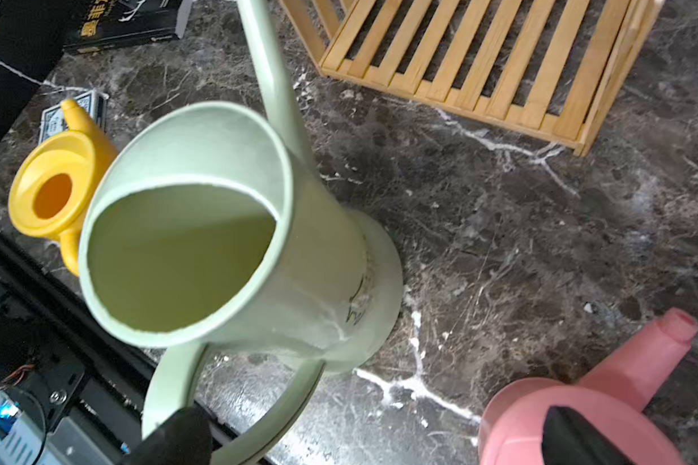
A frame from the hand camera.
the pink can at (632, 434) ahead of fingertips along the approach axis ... 5.2cm
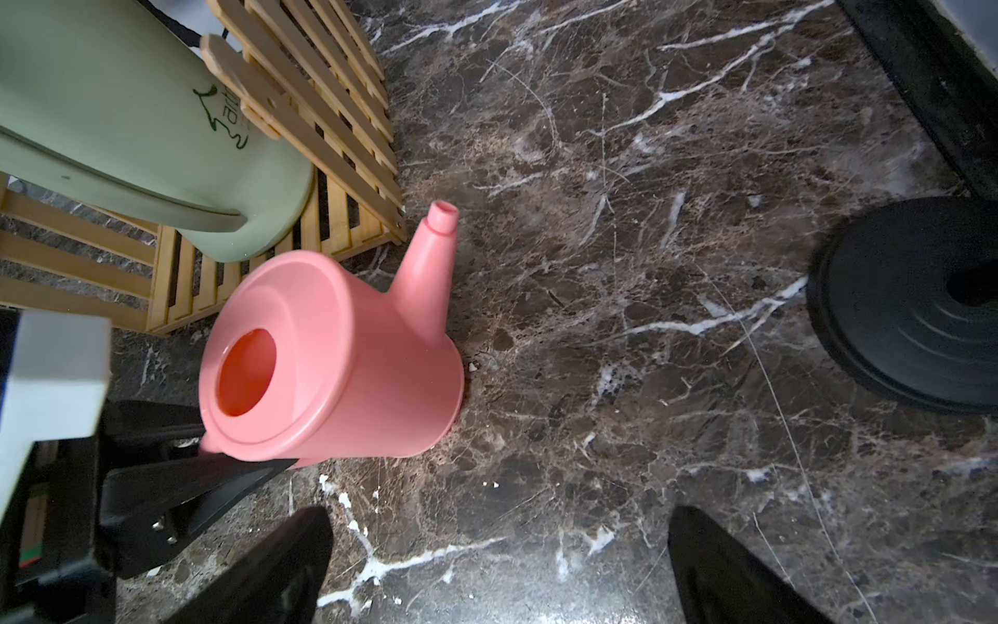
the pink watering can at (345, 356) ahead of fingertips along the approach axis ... 6.1cm
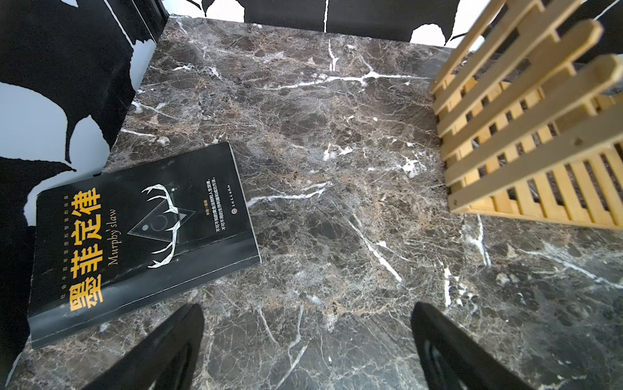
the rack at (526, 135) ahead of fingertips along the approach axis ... 13.4cm
